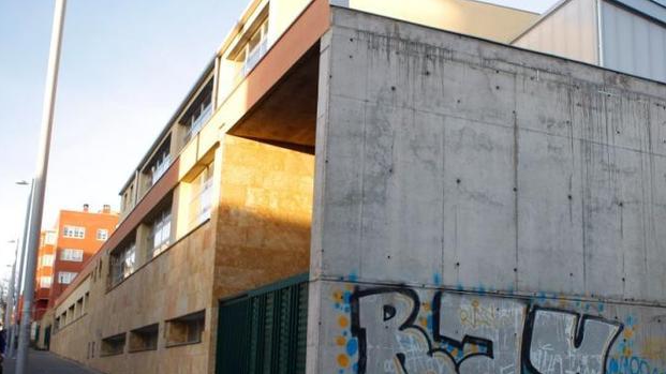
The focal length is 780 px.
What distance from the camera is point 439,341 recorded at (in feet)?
36.1

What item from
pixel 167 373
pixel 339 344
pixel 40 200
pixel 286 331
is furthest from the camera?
pixel 167 373

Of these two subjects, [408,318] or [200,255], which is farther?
[200,255]

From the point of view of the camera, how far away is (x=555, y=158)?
12.7 metres

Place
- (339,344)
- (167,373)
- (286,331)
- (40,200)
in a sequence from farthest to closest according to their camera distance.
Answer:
(167,373) > (40,200) > (286,331) > (339,344)

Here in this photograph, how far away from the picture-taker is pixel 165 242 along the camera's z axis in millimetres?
24406

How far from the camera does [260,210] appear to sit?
17022mm

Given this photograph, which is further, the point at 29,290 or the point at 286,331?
the point at 29,290

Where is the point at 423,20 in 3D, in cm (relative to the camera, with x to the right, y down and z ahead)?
(223, -411, 1937)

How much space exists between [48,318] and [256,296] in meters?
69.3

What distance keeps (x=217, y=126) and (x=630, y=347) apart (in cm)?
1023

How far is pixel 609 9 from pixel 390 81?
6.51m

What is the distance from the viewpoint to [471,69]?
40.9ft

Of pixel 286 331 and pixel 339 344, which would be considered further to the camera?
pixel 286 331

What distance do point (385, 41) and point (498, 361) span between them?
510cm

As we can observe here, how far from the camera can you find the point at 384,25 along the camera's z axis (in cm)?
1198

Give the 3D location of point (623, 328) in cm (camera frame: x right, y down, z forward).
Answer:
(473, 230, 1241)

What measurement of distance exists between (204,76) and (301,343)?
38.5 feet

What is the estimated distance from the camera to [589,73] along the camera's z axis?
13.5 m

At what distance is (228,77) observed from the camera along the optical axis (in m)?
20.0

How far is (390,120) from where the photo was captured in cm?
1169

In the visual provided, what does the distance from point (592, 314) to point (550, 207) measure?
1843 mm

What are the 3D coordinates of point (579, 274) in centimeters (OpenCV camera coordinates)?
(398, 142, 1235)
